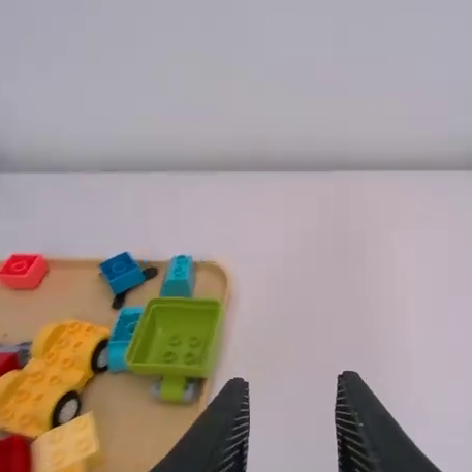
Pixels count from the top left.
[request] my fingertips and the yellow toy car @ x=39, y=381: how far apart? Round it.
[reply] 29cm
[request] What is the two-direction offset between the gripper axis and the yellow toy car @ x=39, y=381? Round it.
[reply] left: 19cm; down: 15cm
